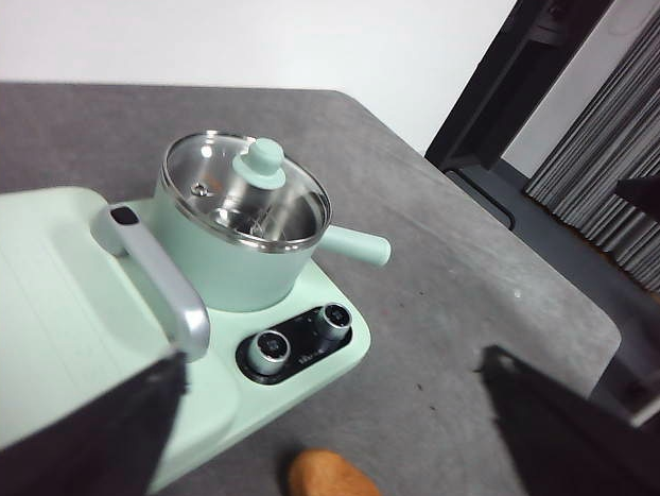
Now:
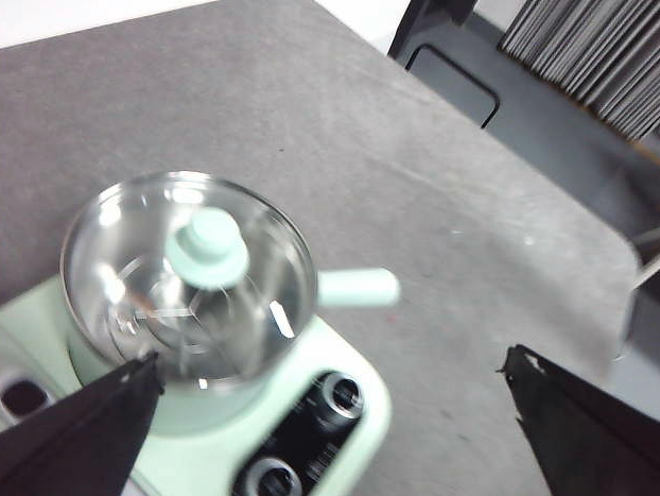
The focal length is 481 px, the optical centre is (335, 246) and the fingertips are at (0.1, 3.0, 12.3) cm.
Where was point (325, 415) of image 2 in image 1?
[317, 330]
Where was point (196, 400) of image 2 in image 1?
[231, 251]
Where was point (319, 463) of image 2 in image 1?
[309, 357]
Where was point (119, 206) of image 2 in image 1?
[208, 145]
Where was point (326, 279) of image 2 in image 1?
[332, 228]
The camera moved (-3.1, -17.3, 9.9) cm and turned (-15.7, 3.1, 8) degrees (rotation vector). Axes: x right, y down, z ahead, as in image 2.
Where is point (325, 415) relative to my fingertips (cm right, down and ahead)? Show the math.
In image 1: (317, 330)
Lens distortion: small
Corrected for the turn = (317, 330) rotated by (15.7, -3.1, -8) degrees = (294, 201)
Parallax in y = 201 − 415 = -214 px
Pixels from centre = 201 − 246 = -45 px
Depth = (focal length × move down − pixels from centre × move ahead) / parallax = (481 × (-17.3) − (-45) × 9.9) / (-214) = (-8321.3 − (-445.5)) / (-214) = -7875.8 / (-214) = 36.8 cm
Right of the camera = (x − centre x) × depth / focal length = (325 − 335) × 36.8 / 481 = -0.8 cm
Down from the camera = (y − centre y) × depth / focal length = (415 − 246) × 36.8 / 481 = 12.9 cm
Offset = (right, down, depth) − fingertips = (-0.8, 12.9, 36.8) − (0.1, 3.0, 12.3) = (-0.9, 9.9, 24.5) cm
If I closed now, would that point be between the fingertips? no
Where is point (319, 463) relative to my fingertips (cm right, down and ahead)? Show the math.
In image 1: (309, 357)
Lens distortion: small
Corrected for the turn = (309, 357) rotated by (15.7, -3.1, -8) degrees = (290, 228)
Parallax in y = 228 − 463 = -235 px
Pixels from centre = 228 − 246 = -18 px
Depth = (focal length × move down − pixels from centre × move ahead) / parallax = (481 × (-17.3) − (-18) × 9.9) / (-235) = (-8321.3 − (-178.2)) / (-235) = -8143.1 / (-235) = 34.7 cm
Right of the camera = (x − centre x) × depth / focal length = (319 − 335) × 34.7 / 481 = -1.2 cm
Down from the camera = (y − centre y) × depth / focal length = (463 − 246) × 34.7 / 481 = 15.7 cm
Offset = (right, down, depth) − fingertips = (-1.2, 15.7, 34.7) − (0.1, 3.0, 12.3) = (-1.3, 12.7, 22.4) cm
If I closed now, would that point be between the fingertips? no
